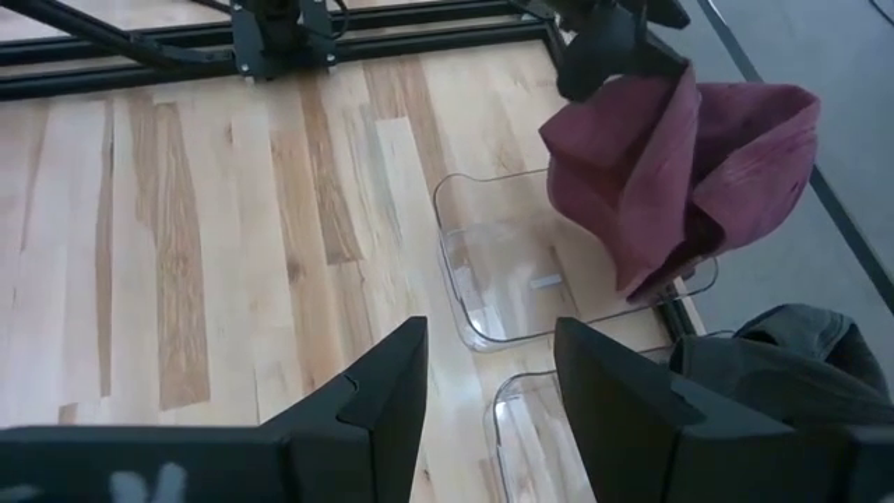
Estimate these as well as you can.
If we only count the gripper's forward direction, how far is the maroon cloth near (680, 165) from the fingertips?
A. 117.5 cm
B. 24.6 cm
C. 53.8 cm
B. 24.6 cm

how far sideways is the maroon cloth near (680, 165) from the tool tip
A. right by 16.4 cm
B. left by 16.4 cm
A. right by 16.4 cm

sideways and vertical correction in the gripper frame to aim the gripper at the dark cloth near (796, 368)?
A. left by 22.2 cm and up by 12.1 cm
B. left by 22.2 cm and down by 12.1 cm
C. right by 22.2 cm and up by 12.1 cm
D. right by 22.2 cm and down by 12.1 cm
D. right by 22.2 cm and down by 12.1 cm

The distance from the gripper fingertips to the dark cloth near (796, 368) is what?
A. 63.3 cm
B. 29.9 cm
B. 29.9 cm

